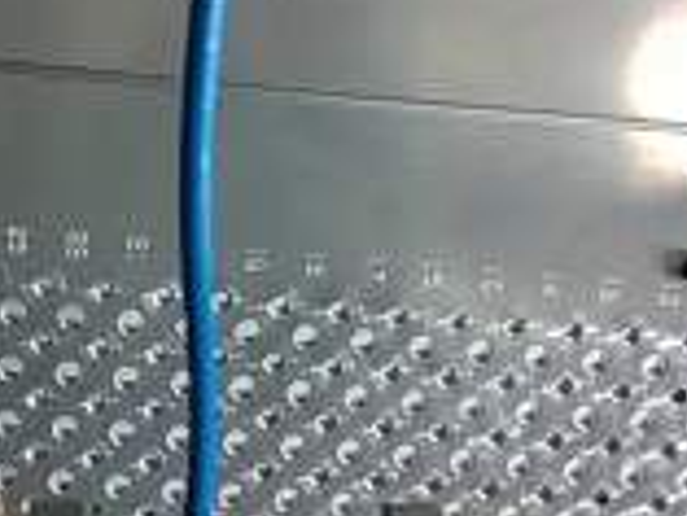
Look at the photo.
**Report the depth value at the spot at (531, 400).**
about 46.1cm

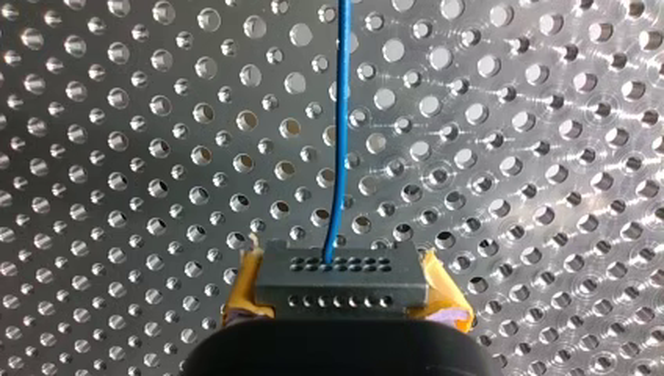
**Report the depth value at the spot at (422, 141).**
about 21.1cm

